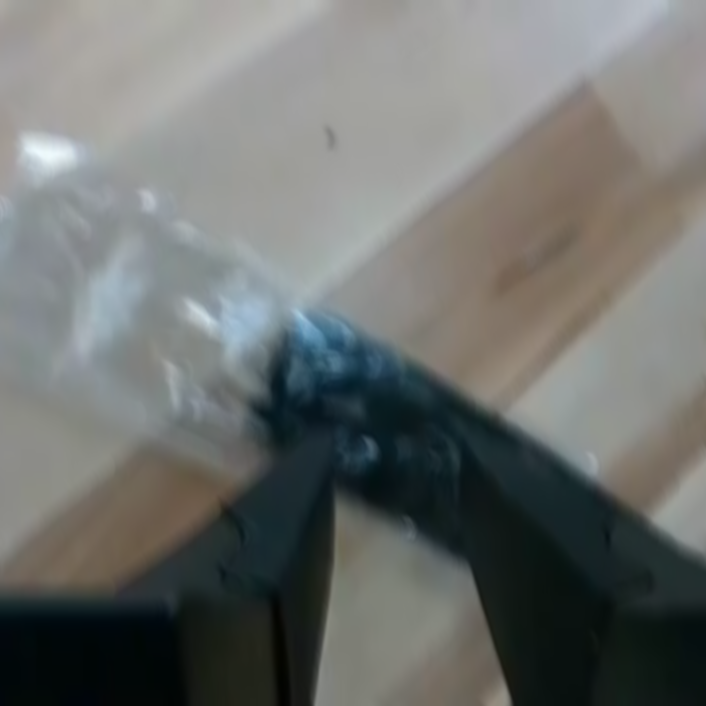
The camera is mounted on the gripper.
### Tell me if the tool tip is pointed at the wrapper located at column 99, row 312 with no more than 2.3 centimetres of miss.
Nope.

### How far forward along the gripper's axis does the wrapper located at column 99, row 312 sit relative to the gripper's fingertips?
1.2 centimetres.

